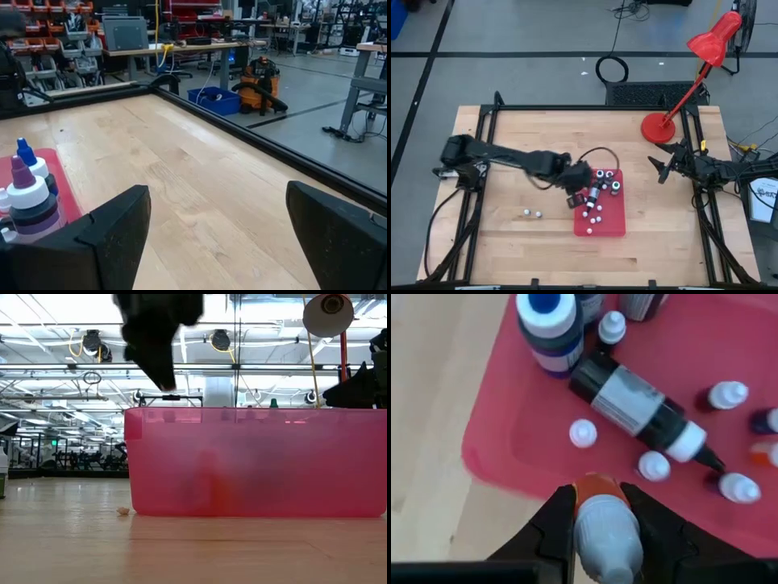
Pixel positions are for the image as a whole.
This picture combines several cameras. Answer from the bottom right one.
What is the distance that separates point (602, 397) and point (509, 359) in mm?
88

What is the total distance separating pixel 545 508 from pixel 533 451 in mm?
155

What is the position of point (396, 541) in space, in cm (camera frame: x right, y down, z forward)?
(-15.0, 8.1, 23.3)

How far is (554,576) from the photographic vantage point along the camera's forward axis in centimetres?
4.9

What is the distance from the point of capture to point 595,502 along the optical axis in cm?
8.5

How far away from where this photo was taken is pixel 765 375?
0.239m

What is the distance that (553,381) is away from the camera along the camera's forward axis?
9.41 inches

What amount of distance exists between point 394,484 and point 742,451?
272 millimetres

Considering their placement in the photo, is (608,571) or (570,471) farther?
(570,471)

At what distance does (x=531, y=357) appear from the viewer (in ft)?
0.786

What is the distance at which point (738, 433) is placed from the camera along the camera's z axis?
0.779 ft

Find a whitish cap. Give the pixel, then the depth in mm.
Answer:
(604, 536), 72 mm

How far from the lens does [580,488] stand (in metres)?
0.099

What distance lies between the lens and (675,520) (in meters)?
0.077

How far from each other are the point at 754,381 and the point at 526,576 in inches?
9.91

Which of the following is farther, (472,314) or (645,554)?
(472,314)

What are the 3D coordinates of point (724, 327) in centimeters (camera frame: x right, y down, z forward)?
(10.7, -8.5, 24.1)
